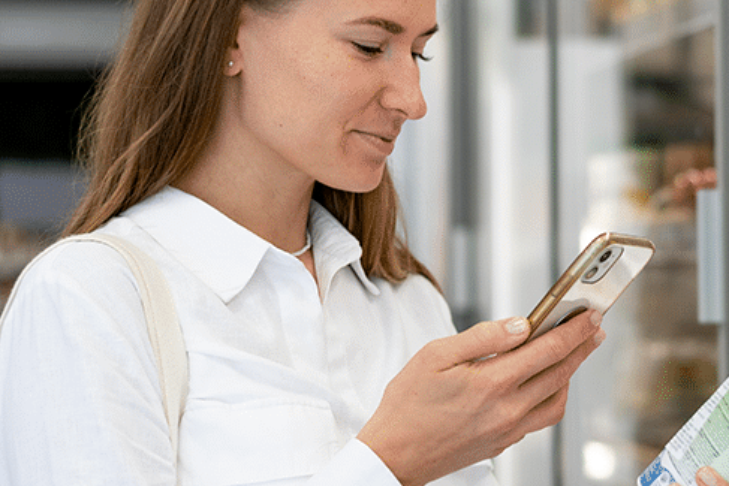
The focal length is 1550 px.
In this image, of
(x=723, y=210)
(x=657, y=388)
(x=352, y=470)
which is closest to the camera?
(x=352, y=470)

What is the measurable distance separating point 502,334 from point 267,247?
0.27m

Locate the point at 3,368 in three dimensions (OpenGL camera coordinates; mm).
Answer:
(-283, -99, -1235)

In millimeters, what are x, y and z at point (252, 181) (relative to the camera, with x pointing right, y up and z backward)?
(-101, 55, -1414)

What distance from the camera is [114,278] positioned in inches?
49.3

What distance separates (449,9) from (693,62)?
96 centimetres

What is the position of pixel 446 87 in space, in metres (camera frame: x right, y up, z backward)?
(0.21, 0.40, -4.01)

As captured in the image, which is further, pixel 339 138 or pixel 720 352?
pixel 720 352

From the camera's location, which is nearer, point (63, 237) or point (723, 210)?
point (63, 237)

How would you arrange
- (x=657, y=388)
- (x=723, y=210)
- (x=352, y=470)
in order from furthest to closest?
(x=657, y=388), (x=723, y=210), (x=352, y=470)

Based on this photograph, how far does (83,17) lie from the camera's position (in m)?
9.02

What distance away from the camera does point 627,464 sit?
10.3 feet

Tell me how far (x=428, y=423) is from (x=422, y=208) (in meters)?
3.00

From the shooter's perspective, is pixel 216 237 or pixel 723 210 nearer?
pixel 216 237

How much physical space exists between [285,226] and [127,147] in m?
0.16

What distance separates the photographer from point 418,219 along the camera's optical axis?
426cm

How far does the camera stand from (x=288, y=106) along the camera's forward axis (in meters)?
1.34

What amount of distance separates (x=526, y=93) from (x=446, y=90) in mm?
384

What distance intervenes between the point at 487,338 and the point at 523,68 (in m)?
2.58

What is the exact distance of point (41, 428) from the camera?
1183mm

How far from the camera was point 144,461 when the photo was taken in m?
1.20

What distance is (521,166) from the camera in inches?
145

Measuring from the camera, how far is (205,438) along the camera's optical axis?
127 cm
